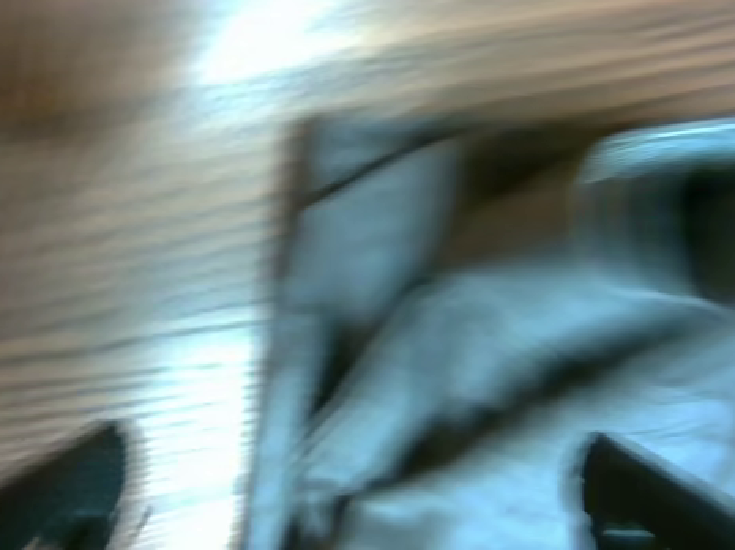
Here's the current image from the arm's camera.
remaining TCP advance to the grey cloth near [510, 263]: 79 millimeters.
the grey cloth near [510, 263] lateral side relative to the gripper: Right.
